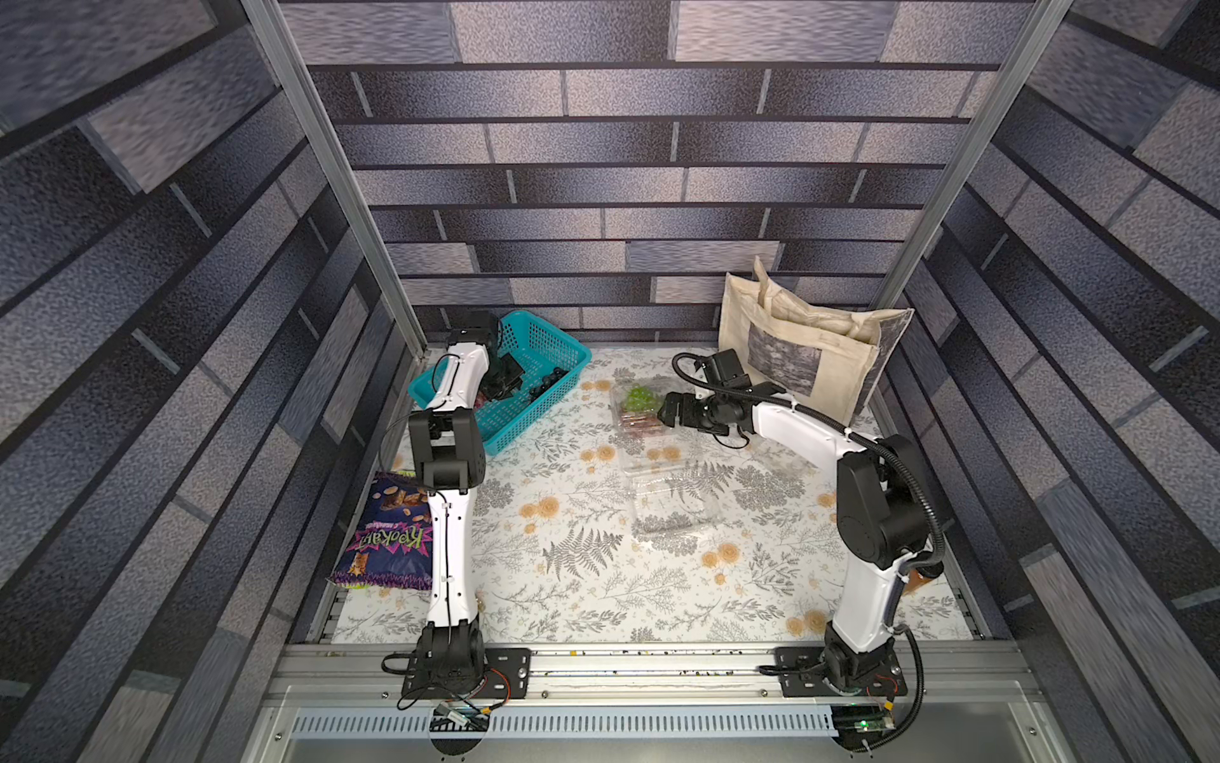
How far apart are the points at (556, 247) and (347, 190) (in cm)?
42.6
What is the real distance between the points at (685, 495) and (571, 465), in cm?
25.3
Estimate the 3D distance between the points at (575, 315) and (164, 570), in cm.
88.3
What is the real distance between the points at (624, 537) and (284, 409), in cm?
64.1
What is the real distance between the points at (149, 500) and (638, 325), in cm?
97.5
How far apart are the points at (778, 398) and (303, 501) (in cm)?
83.1
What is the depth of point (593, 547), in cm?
89.3
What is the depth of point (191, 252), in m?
0.59
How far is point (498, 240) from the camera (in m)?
1.04
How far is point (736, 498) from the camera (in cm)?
96.2
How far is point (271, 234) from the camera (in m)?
0.74
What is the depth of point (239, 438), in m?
0.68
